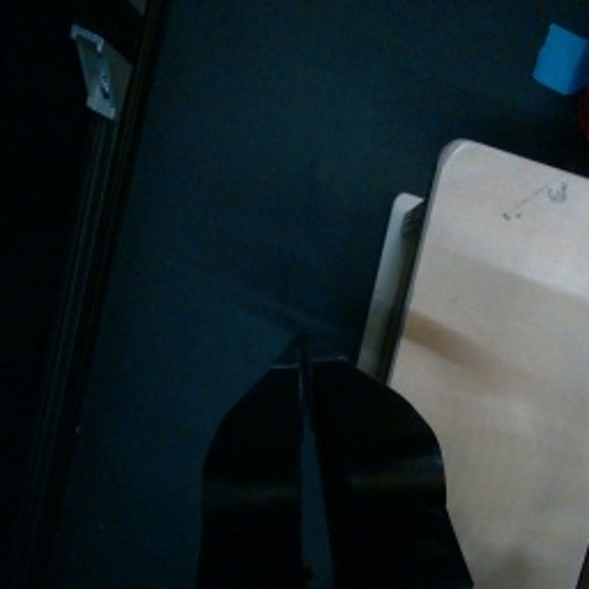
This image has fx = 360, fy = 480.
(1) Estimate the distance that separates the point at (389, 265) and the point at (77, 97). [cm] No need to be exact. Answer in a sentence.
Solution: The point at (389, 265) and the point at (77, 97) are 20 centimetres apart.
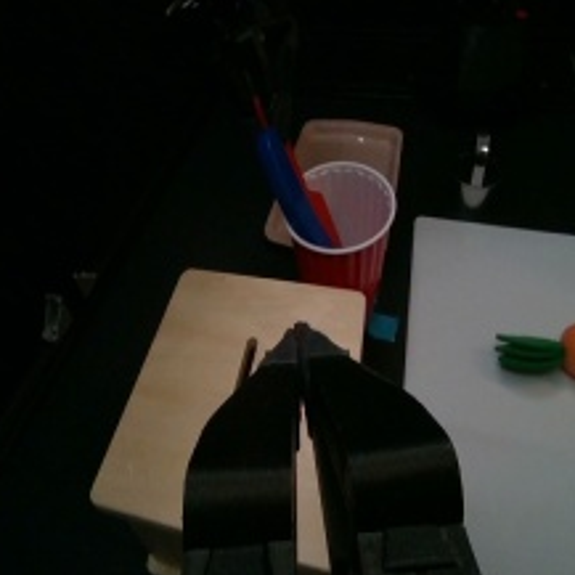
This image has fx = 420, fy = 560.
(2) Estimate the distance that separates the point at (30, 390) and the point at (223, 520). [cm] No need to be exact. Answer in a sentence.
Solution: The point at (30, 390) and the point at (223, 520) are 41 centimetres apart.
